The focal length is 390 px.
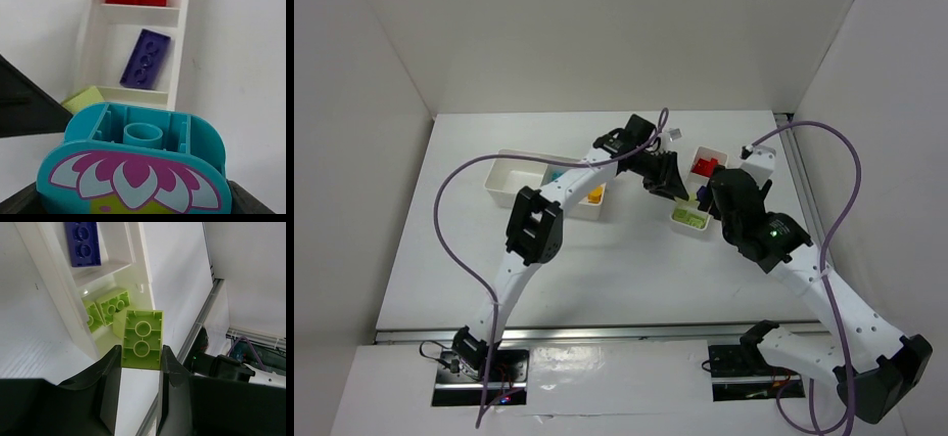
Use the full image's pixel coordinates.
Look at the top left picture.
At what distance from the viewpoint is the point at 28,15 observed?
45.9 cm

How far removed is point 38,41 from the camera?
1.465 feet

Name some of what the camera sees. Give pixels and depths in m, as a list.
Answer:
- narrow white plastic tray (183, 16): 0.354 m
- teal rounded plastic block (133, 173): 0.115 m

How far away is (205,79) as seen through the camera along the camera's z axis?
0.402m

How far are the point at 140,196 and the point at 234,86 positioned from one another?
29.6 cm

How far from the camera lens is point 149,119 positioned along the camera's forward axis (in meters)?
0.150

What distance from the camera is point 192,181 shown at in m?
0.115

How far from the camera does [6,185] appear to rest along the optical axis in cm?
40.3

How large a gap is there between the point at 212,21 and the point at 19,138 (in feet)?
0.798

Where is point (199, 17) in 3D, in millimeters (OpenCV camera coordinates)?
(62, -96, 424)

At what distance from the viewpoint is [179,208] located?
4.69 inches

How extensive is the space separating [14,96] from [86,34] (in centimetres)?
12.9

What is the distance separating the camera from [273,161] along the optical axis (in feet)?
1.206

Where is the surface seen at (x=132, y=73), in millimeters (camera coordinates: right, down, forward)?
(-11, -33, 401)

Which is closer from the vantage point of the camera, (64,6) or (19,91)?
(19,91)

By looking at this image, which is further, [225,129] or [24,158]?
[24,158]

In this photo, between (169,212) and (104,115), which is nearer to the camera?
(169,212)
